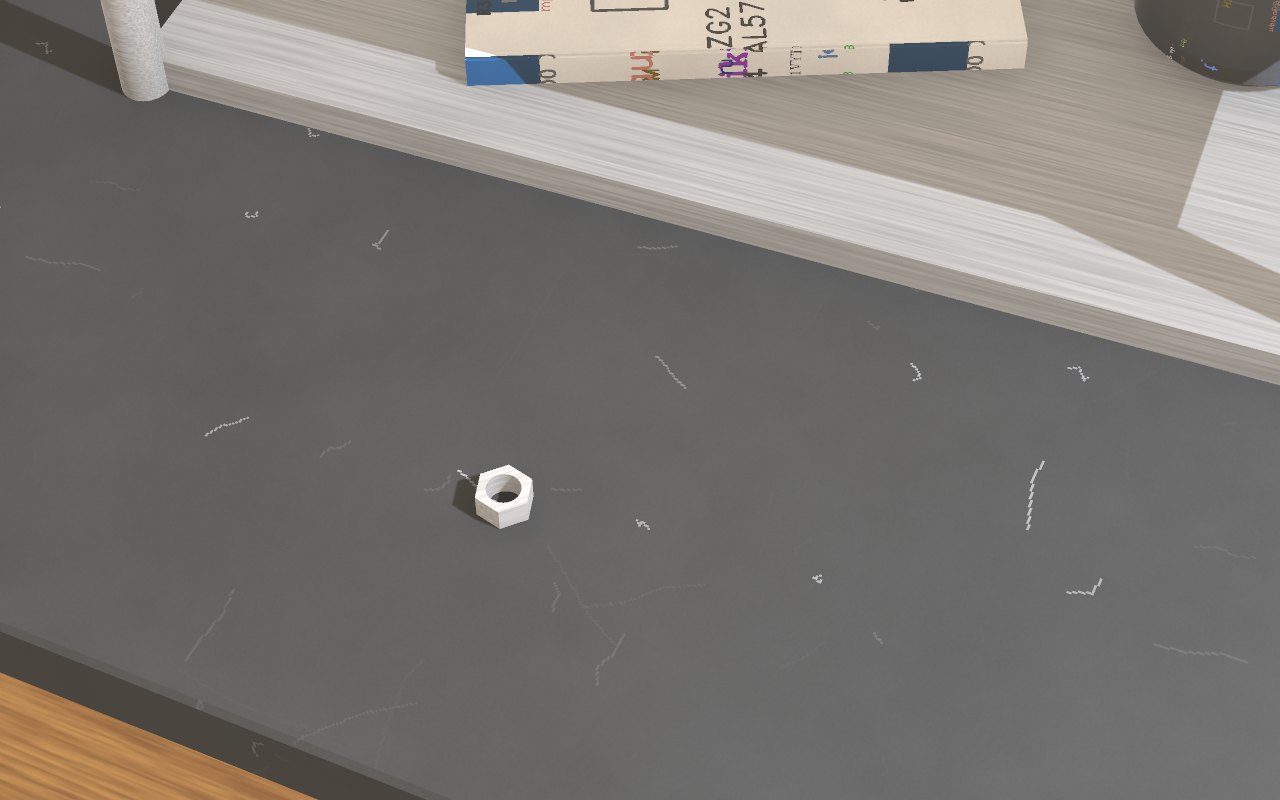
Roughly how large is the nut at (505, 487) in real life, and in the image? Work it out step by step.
Actual size: about 1.9 cm
Opposite edges: (498, 526), (510, 466)
Size in pixels = sqrt((510 - 498)^2 + (526 - 466)^2) = 61 px
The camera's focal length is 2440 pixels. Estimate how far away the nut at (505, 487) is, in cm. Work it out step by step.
Distance = focal length * actual size / size in pixels = 2440 * 1.9 / 61 = 76.0 cm
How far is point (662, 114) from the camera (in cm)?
83.4
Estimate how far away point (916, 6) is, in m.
0.849
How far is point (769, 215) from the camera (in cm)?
80.2
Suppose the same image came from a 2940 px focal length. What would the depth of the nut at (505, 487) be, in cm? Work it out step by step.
Distance = focal length * actual size / size in pixels = 2940 * 1.9 / 61 = 91.6 cm
